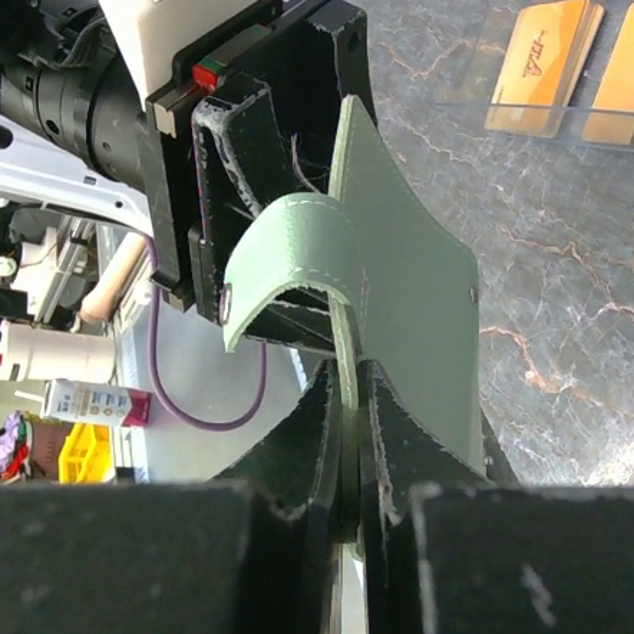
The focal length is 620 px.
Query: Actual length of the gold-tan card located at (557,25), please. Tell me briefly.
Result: 0.089 metres or so.
